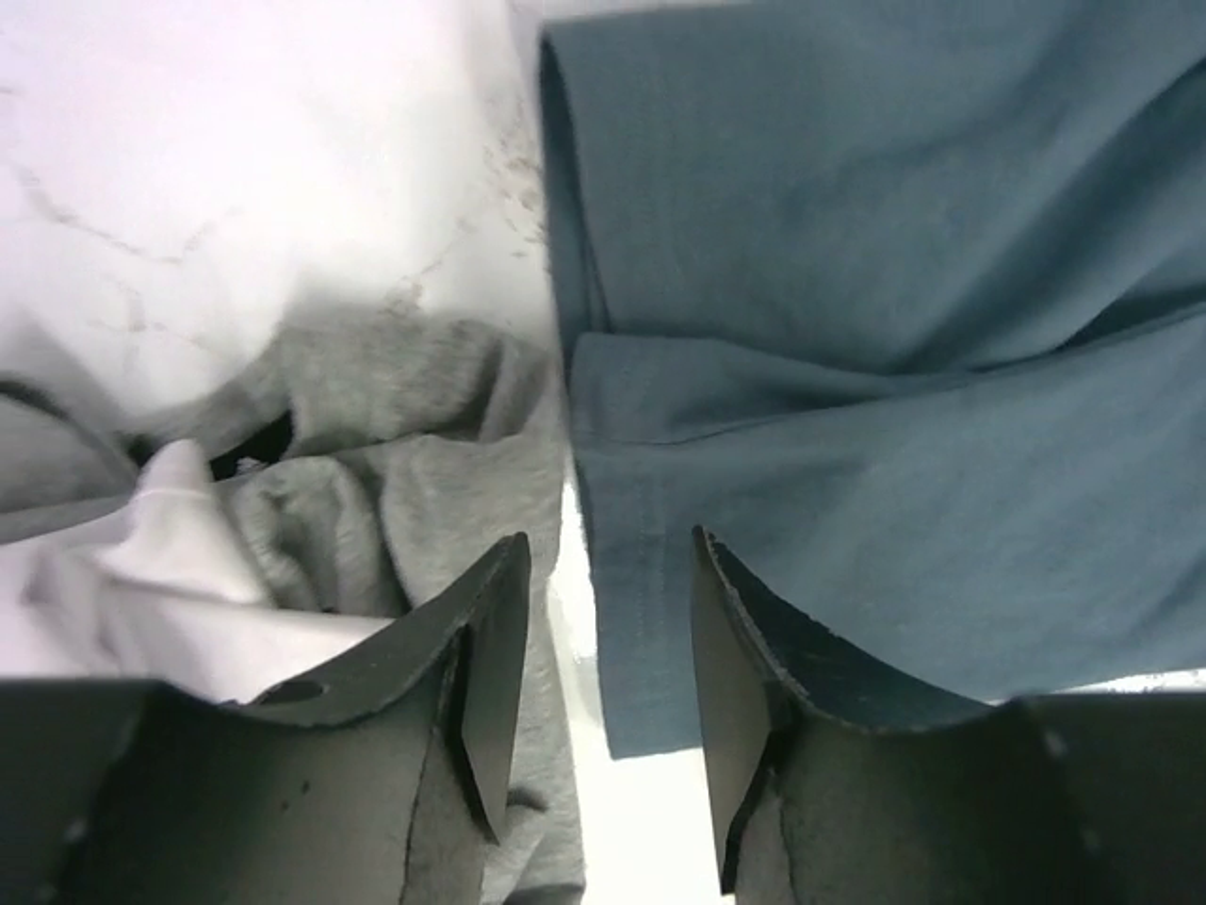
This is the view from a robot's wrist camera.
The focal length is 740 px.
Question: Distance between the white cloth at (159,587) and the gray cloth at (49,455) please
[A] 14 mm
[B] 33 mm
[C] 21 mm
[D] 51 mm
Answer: [D]

